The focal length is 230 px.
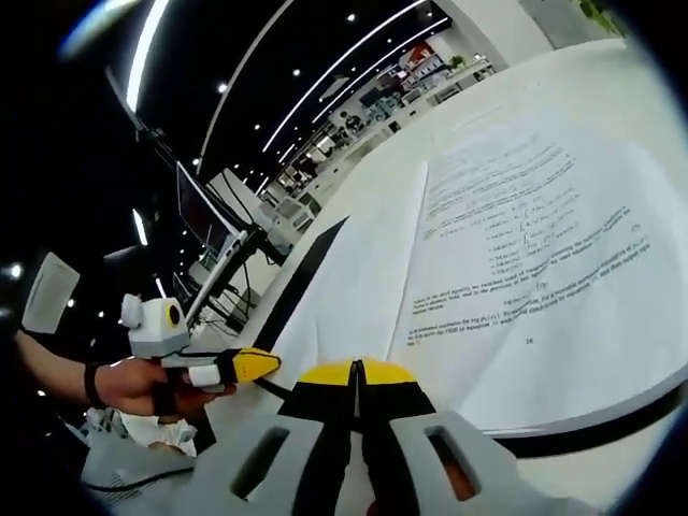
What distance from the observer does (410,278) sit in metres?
0.153

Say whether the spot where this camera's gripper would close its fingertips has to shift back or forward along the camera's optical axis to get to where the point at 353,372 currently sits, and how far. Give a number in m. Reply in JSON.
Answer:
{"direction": "back", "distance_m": 0.028}

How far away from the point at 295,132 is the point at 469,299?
5893mm

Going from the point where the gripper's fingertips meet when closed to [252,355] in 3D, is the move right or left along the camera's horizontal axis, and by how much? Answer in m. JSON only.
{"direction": "left", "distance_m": 0.109}

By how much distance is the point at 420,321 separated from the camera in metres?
0.119

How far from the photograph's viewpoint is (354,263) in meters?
0.244

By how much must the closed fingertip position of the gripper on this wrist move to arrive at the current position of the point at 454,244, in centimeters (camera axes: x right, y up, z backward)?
(6.3, 7.4, -1.5)

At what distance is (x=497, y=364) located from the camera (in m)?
0.070

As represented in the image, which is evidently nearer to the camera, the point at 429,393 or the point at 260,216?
the point at 429,393

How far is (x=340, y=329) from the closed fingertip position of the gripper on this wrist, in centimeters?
5.3

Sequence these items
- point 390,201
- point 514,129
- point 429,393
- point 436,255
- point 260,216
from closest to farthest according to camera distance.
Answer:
1. point 429,393
2. point 436,255
3. point 514,129
4. point 390,201
5. point 260,216

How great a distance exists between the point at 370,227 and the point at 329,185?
2.538 m

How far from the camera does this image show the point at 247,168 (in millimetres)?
4675

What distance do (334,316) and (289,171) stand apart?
5430 mm

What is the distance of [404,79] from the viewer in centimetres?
351.1

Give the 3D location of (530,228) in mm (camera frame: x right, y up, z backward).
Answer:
(98, 19, -97)

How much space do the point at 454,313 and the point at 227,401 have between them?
1.118 feet

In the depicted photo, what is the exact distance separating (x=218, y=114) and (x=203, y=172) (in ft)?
5.436

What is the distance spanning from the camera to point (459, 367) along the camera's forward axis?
8.3 cm

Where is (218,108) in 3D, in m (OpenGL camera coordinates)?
(-1.914, 2.218, -2.248)

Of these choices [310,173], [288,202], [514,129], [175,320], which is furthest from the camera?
[310,173]

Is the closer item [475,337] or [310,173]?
[475,337]

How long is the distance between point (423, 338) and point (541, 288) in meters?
0.065

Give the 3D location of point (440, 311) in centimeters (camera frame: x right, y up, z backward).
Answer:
(4.7, -2.6, -11.4)

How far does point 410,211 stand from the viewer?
0.746ft

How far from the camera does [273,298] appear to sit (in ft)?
1.420

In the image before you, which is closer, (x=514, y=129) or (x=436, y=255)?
(x=436, y=255)
